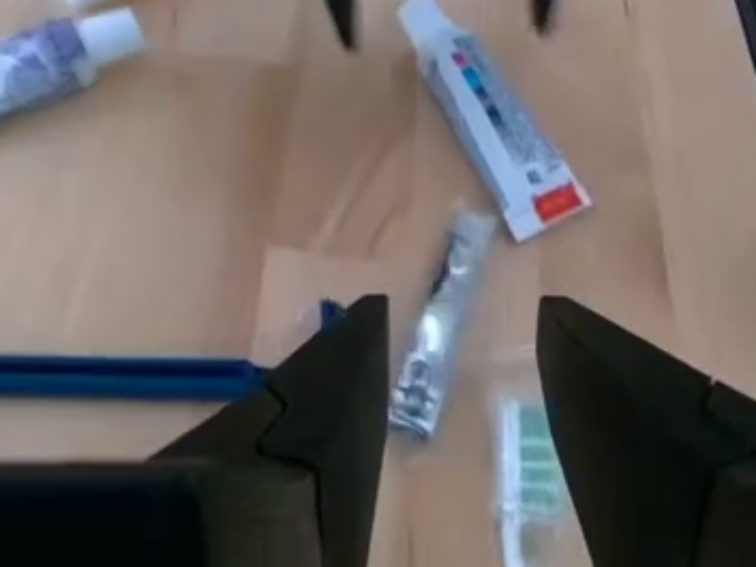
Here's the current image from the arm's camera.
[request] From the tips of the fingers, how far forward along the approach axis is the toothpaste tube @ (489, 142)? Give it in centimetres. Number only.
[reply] 14.1
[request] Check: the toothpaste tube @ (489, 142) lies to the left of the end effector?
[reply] No
